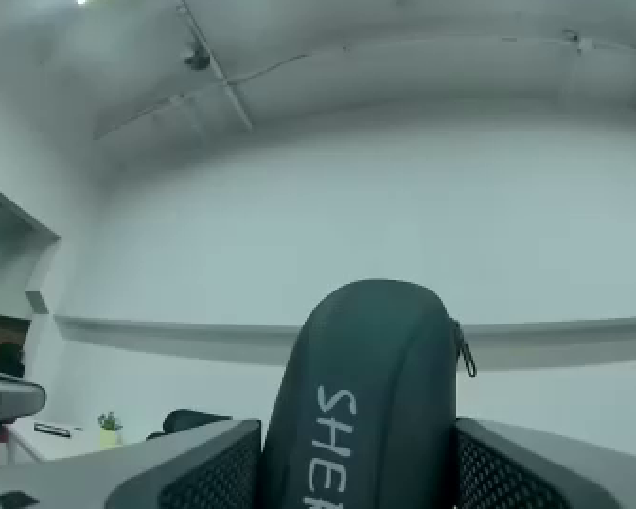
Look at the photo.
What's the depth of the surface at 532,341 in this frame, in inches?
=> 38.9 in.
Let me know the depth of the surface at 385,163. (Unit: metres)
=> 1.606 m.
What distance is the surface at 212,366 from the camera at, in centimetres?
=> 143.6 cm.
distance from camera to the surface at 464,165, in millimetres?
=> 1426 mm.
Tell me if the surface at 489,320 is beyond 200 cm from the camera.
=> Nope.
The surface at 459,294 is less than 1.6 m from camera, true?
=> Yep.
